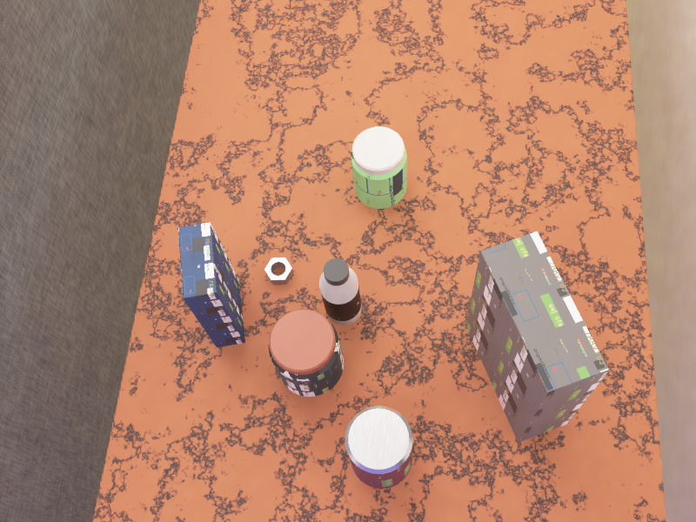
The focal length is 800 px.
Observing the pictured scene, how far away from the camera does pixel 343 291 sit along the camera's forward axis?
94.8cm

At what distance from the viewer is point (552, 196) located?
1093 mm

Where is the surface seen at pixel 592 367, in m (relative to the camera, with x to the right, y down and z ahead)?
(0.233, 0.102, 0.760)

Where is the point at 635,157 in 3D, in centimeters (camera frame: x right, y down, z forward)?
(40.1, -14.5, 110.9)

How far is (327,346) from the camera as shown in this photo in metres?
0.916

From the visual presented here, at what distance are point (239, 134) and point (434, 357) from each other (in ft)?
1.443

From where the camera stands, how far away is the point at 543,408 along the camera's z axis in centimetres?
81.5

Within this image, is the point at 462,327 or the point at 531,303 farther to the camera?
the point at 462,327

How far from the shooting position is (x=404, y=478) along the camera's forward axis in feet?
3.114

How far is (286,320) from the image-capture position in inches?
36.73

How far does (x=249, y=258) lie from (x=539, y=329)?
0.450 meters

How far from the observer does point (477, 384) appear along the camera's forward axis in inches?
39.00

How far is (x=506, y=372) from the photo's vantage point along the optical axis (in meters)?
0.889

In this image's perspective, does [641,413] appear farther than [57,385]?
No

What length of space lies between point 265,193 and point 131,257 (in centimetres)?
56.6

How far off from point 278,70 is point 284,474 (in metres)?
0.604

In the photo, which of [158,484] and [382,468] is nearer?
[382,468]

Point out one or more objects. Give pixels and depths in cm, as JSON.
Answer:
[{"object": "nut", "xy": [277, 264], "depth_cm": 106.8}, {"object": "can", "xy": [379, 446], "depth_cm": 85.7}, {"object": "box", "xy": [532, 337], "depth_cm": 77.6}]
